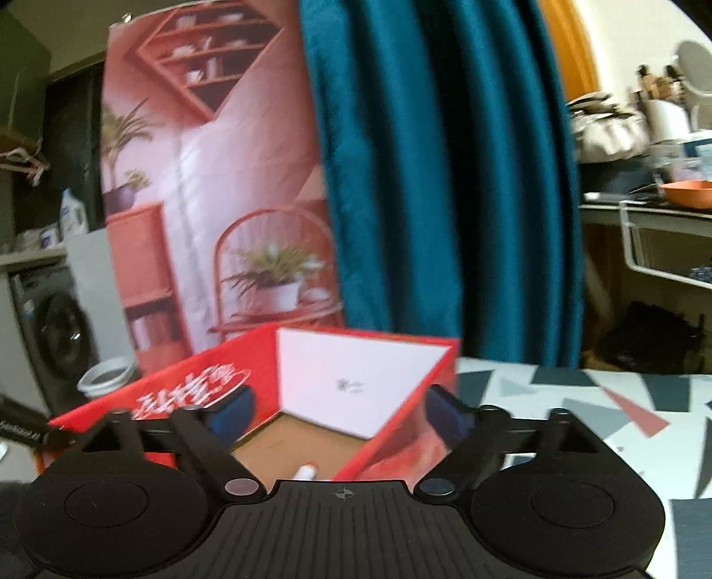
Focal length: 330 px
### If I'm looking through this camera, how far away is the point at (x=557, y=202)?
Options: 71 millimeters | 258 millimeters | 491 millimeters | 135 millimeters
491 millimeters

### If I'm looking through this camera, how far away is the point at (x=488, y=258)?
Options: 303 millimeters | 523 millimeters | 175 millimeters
523 millimeters

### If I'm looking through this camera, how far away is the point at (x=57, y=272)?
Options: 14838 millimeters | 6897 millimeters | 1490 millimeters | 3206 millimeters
1490 millimeters

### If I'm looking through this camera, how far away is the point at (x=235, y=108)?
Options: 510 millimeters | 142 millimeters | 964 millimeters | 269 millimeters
964 millimeters

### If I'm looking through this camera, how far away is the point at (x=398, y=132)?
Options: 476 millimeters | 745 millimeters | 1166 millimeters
476 millimeters

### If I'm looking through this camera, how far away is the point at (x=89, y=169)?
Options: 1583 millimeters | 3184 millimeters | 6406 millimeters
1583 millimeters

